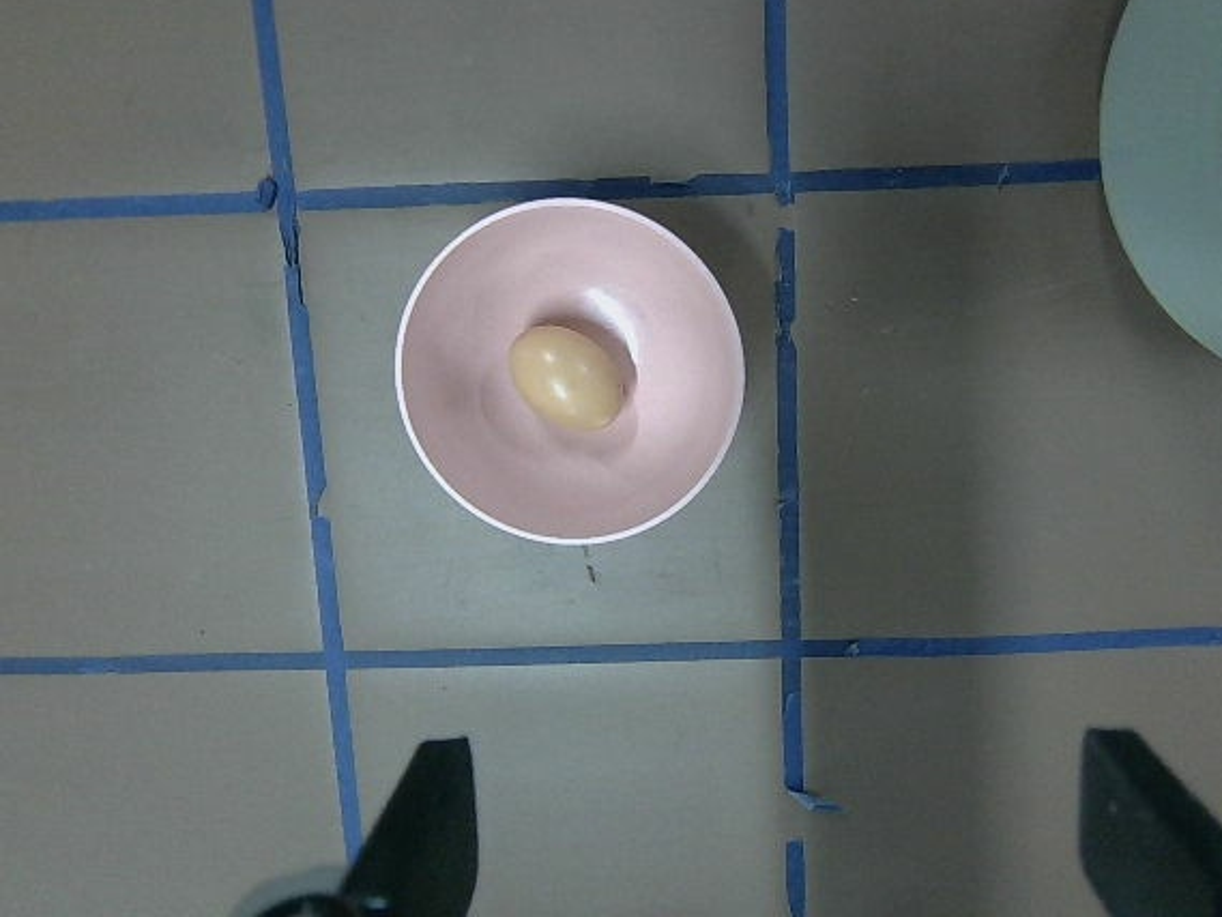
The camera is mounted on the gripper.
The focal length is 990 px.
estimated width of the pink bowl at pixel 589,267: 5.9 inches.
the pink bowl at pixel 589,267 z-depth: 18.4 inches.
